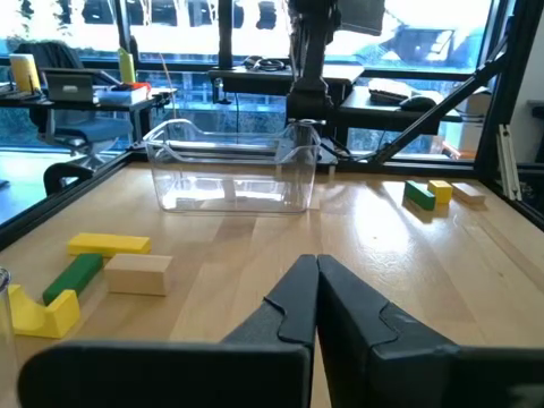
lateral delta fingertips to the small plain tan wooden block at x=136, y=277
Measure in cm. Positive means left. 15.9
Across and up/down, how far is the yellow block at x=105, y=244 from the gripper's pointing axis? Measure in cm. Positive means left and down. [22.3, 13.5]
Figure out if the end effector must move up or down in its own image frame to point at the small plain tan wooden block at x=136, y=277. down
